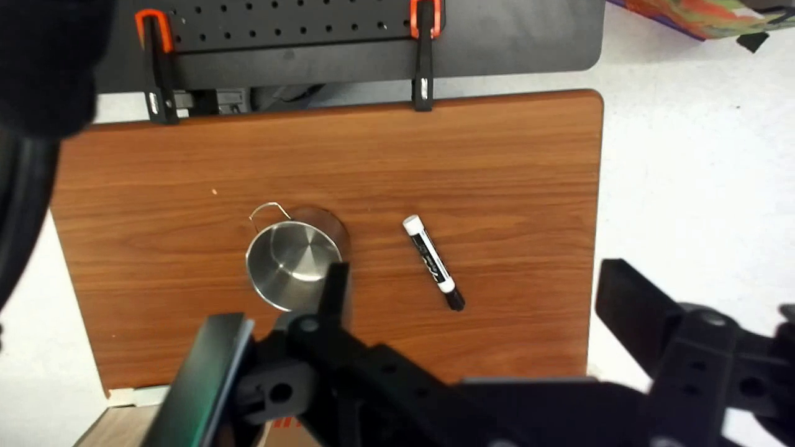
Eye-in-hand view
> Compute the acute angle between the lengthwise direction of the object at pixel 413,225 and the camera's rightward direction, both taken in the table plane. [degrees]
61 deg
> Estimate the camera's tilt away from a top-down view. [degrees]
17 deg
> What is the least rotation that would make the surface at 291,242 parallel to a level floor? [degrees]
8 deg
